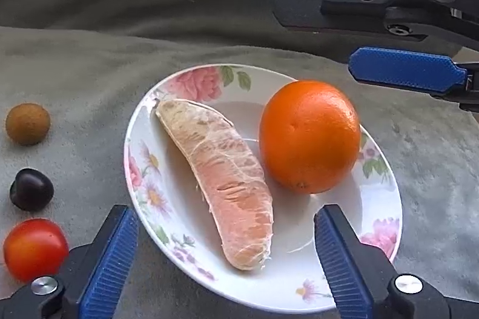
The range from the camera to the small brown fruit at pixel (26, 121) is 7.6 inches.
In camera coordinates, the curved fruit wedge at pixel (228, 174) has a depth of 8.1 inches.
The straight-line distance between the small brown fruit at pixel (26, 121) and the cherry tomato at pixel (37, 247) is 3.2 inches.
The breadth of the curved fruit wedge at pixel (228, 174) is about 1.4 inches.
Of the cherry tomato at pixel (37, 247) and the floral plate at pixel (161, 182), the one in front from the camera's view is the cherry tomato.
